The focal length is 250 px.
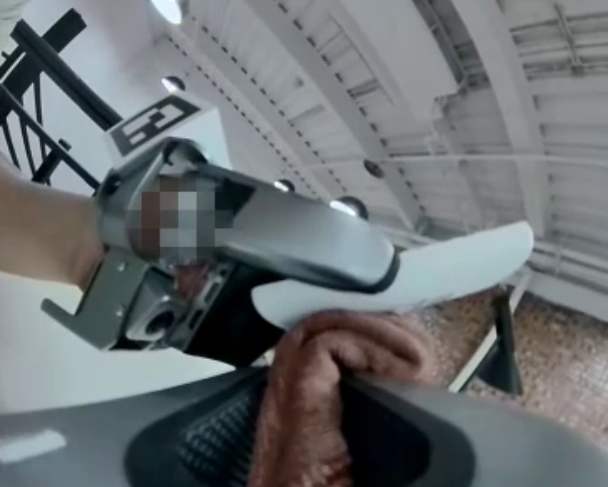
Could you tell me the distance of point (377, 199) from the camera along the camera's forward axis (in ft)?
14.589

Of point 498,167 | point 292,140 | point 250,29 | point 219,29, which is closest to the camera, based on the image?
point 498,167

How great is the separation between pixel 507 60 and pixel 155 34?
6960 mm

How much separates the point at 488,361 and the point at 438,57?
1870mm

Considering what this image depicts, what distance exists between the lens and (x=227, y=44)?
135.93 inches

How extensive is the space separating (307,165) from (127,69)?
4.844 meters

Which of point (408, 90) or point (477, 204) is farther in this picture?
point (477, 204)

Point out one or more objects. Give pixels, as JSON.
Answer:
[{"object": "bunched reddish-brown cloth", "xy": [304, 449]}]

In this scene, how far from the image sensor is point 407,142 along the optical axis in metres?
2.799

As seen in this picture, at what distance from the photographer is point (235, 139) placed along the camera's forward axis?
568.1cm

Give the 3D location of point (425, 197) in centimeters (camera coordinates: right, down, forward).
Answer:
(171.6, -65.2, 333.5)

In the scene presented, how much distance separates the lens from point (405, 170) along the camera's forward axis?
126.59 inches

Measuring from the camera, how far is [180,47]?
15.041ft

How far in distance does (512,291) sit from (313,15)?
351.9 cm

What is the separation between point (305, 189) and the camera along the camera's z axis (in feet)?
21.414

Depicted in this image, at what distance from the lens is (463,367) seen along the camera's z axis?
2099 mm

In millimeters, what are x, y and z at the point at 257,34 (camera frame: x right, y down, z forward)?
(-630, -2847, 2834)
